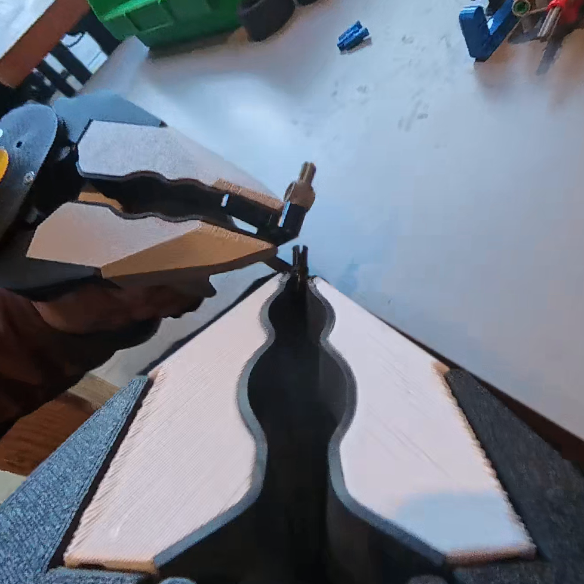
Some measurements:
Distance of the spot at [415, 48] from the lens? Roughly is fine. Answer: 27 cm.
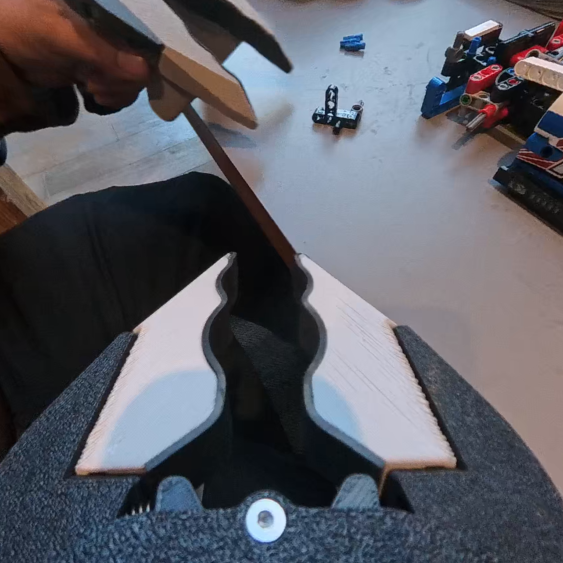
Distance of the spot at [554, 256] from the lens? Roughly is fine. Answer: 18 cm.
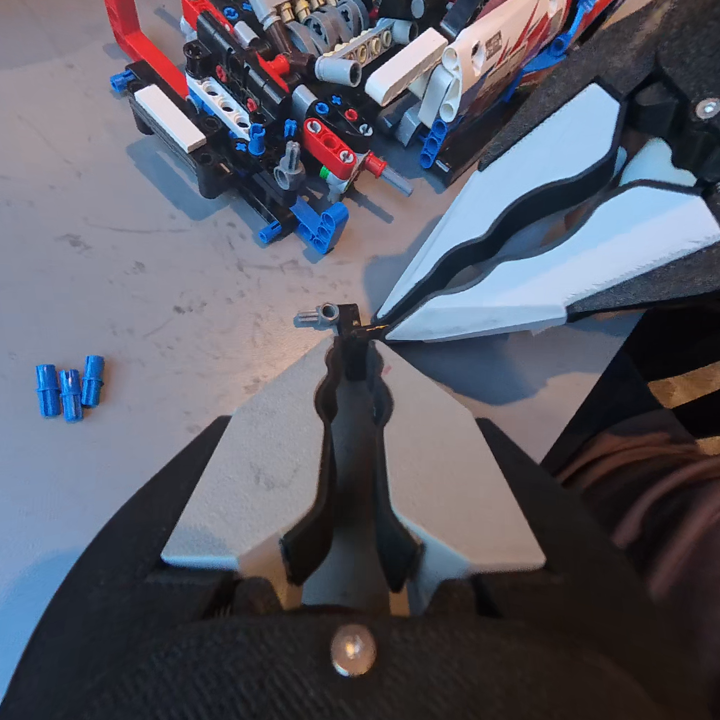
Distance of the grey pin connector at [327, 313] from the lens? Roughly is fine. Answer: 15 cm.
